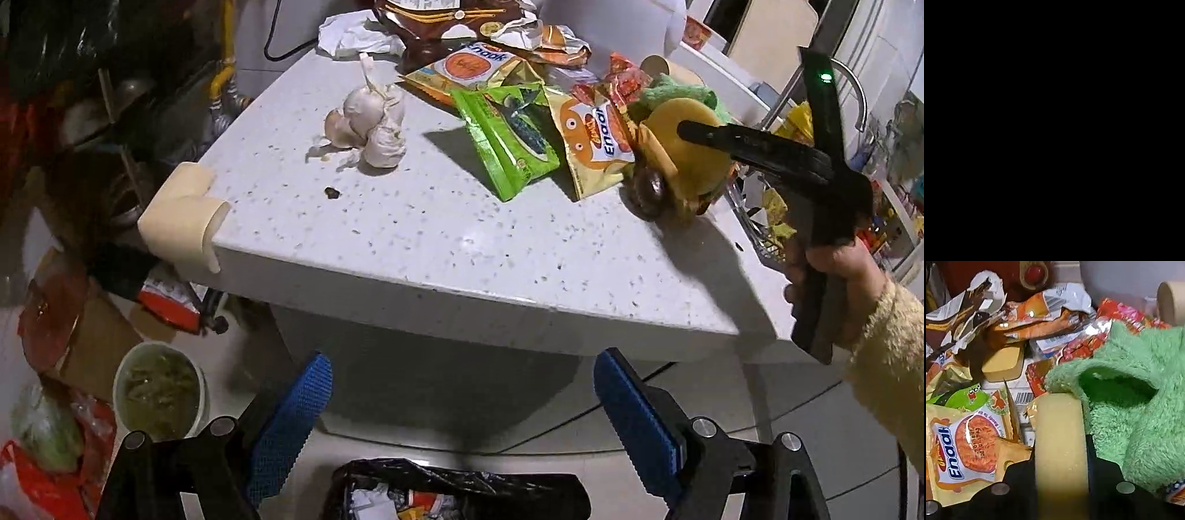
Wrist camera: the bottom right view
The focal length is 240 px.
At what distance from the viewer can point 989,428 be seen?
0.542ft

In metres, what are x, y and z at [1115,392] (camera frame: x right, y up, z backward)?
(0.027, -0.001, -0.105)

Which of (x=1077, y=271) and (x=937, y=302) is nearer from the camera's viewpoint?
(x=1077, y=271)

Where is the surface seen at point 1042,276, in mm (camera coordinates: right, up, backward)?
(-23, 184, -348)

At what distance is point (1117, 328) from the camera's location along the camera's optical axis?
0.441 ft

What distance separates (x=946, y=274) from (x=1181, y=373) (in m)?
0.391

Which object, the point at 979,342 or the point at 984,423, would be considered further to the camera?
the point at 979,342

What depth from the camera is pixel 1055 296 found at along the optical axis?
256 mm

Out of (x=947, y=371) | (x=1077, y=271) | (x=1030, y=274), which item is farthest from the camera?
(x=1077, y=271)

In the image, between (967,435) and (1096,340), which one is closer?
(967,435)

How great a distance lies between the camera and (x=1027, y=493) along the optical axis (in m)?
0.079

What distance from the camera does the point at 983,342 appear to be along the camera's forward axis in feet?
0.833

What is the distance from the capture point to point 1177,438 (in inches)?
3.20

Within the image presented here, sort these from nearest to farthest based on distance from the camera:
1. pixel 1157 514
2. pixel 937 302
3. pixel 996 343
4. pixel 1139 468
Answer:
pixel 1157 514 → pixel 1139 468 → pixel 996 343 → pixel 937 302

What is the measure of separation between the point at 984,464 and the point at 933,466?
48 mm

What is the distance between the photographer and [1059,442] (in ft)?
0.302

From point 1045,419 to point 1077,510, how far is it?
4.0 cm

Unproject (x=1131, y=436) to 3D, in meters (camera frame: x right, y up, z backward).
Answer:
(0.032, -0.019, -0.094)

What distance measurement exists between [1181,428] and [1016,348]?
0.222 metres

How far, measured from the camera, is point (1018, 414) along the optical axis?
209 mm

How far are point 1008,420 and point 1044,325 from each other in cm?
12.7

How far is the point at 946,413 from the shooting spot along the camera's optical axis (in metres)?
0.179

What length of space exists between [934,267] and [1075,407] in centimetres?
71.8
